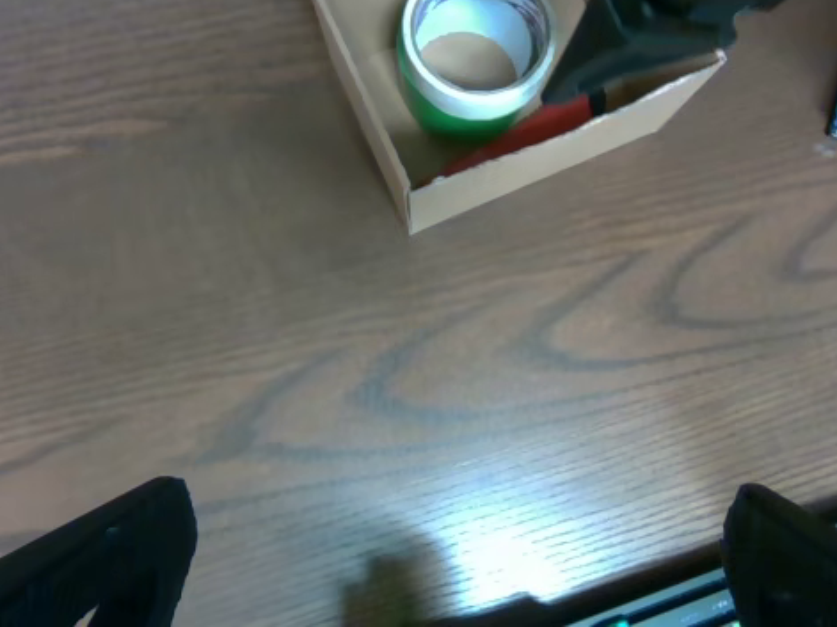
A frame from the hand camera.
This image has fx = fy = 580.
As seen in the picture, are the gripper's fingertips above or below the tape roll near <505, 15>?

Below

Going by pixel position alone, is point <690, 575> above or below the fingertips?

Below

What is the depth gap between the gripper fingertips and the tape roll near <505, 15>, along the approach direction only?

0.340m

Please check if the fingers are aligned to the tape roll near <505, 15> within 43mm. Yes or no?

No

